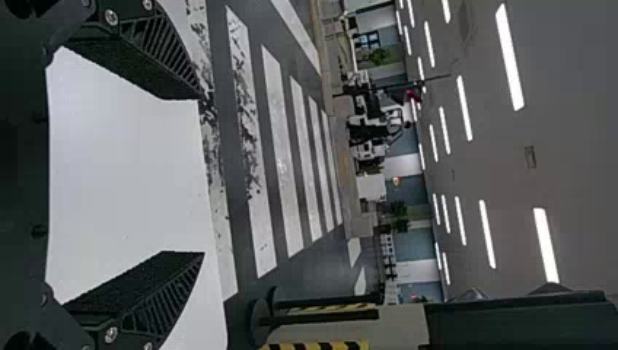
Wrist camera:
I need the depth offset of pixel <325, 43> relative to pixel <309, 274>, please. 3.25m
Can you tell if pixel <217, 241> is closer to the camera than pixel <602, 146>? yes
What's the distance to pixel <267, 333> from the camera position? 2.39m
